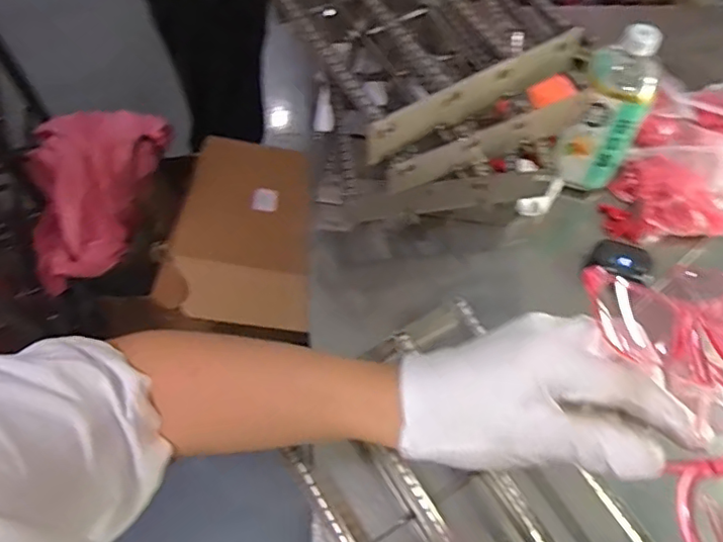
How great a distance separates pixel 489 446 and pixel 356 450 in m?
0.368

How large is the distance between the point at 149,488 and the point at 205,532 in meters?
0.964

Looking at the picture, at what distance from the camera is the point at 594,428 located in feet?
0.860

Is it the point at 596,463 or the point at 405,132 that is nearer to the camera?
the point at 596,463

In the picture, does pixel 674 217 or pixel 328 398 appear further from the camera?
pixel 674 217

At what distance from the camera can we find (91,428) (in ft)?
1.088

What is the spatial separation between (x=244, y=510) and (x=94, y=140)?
0.800 metres

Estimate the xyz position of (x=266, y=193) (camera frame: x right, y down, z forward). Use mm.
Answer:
(-158, -130, 988)

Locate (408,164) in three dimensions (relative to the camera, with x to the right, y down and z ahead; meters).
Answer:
(0.047, -0.107, 0.586)

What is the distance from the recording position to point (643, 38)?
1.961 feet

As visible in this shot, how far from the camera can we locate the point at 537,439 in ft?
0.870

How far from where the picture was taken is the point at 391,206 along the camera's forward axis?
66.5cm

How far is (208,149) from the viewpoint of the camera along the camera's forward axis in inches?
41.63

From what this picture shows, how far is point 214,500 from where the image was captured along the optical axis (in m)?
1.240

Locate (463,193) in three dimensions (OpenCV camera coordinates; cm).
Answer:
(11.7, -8.9, 66.2)

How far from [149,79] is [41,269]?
1058mm

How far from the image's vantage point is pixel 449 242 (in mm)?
781

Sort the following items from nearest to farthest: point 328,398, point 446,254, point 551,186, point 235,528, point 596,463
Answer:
1. point 596,463
2. point 328,398
3. point 551,186
4. point 446,254
5. point 235,528

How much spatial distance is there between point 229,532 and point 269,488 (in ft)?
0.382

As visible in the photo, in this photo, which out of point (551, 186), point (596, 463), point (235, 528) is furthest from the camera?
point (235, 528)

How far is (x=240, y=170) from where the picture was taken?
3.299 ft

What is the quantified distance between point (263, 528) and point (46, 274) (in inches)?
27.63
